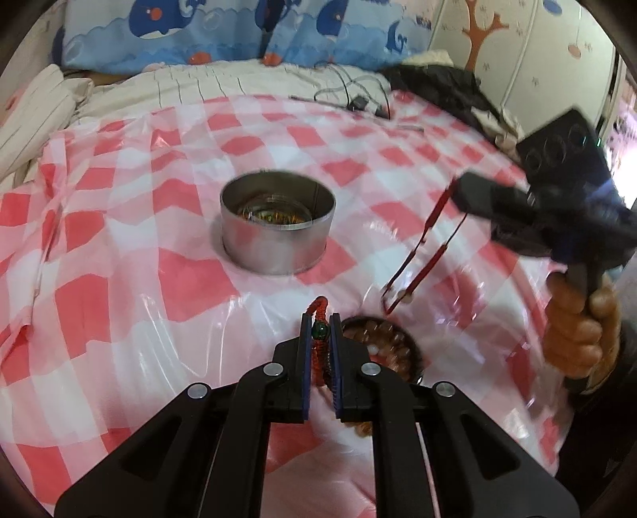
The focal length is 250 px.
Does a 0.049 metres opening suffice to grasp the round metal tin at (278, 228) across its width? Yes or no? no
Estimate, in the real 3D scene, the distance from the red-and-white checked plastic sheet at (120, 303) to the round metal tin at (278, 228). 0.123 metres
